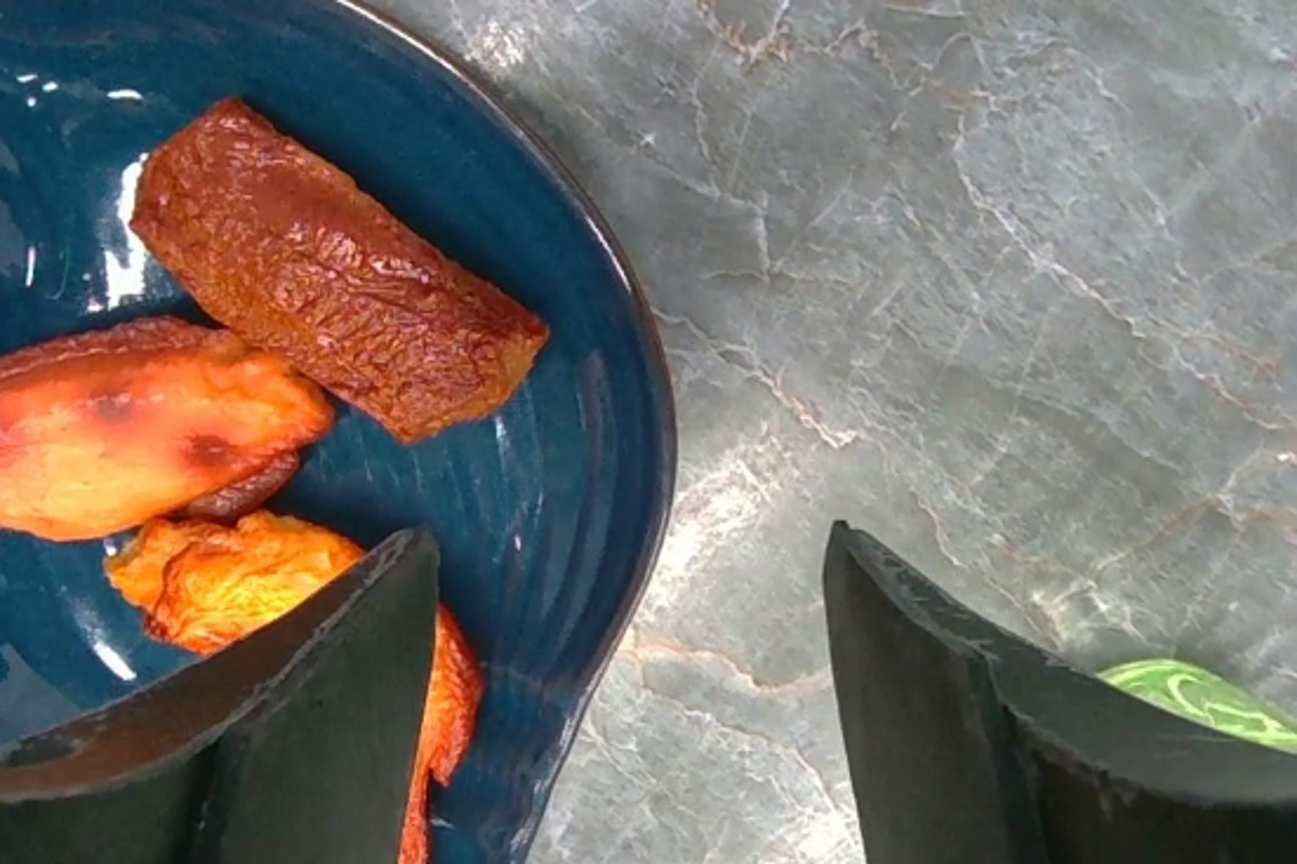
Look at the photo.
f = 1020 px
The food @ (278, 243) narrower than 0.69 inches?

No.

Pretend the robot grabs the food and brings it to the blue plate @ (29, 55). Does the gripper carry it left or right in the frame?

Left.

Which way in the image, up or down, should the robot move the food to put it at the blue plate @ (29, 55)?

Up.

